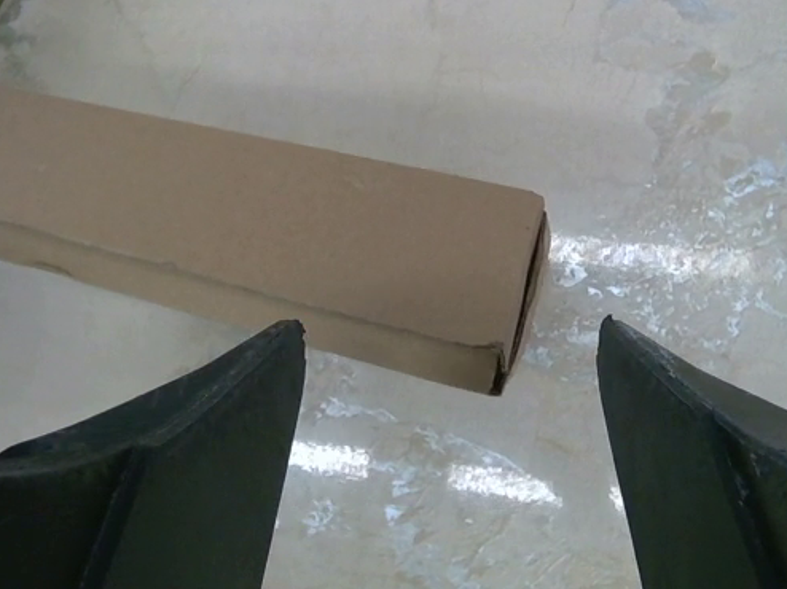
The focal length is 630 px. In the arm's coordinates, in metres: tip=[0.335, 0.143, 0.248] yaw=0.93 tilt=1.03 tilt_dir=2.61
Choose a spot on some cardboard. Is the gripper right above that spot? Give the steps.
Cardboard: pixel (407, 268)
Where the gripper would land: (461, 335)
Error right in the image ≈ -0.017 m
Error up in the image ≈ 0.020 m
Image right, in the arm's axes = (cos(yaw), sin(yaw)) = (cos(0.93), sin(0.93)) = (0.598, 0.802)
Image up, in the arm's axes = (-sin(yaw), cos(yaw)) = (-0.802, 0.598)
Move = error right × image right + error up × image up = -0.017 × (0.598, 0.802) + 0.020 × (-0.802, 0.598) = (-0.026, -0.002) m
New position = tip + move = (0.335, 0.143) + (-0.026, -0.002) = (0.309, 0.141) m
Distance to move = √((-0.026)² + (-0.002)²) = 0.026 m
Lined up (within 0.02 m)? 0.026 ≥ 0.02, so no
